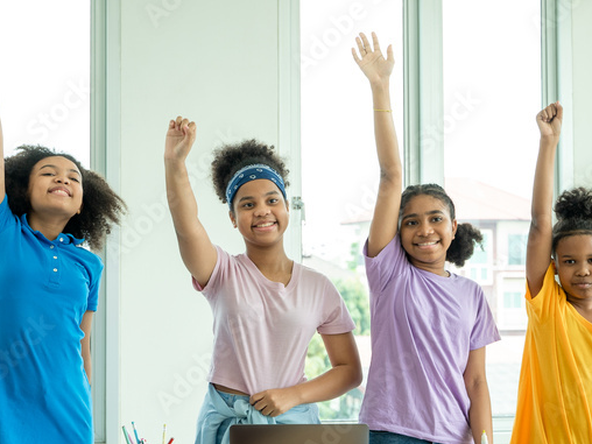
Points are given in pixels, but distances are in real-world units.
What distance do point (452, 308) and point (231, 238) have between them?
4.63 feet

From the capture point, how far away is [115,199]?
9.55 feet

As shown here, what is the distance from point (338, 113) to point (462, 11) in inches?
27.1

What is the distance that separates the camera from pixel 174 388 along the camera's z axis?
3.76m

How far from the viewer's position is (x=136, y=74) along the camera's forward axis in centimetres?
378

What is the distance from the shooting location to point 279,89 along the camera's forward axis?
3.88m

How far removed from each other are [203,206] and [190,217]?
4.92 feet

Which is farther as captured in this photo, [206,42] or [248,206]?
[206,42]

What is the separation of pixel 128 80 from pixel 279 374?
1819 mm

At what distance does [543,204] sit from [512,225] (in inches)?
59.0

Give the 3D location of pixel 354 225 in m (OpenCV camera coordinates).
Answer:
(0.24, 0.01, 4.06)

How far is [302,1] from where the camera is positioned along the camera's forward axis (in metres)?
4.06

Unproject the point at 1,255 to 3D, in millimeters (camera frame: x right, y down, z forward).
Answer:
(-713, 82, 2434)

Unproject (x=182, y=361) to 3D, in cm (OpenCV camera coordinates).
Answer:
(-42, 52, 378)

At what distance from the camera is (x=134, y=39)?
12.4 feet

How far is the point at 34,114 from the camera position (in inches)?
150

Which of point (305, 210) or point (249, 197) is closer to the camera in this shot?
point (249, 197)

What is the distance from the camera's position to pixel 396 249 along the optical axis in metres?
2.61

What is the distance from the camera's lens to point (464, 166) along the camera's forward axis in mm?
4178

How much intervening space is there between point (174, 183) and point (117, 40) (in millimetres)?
1626
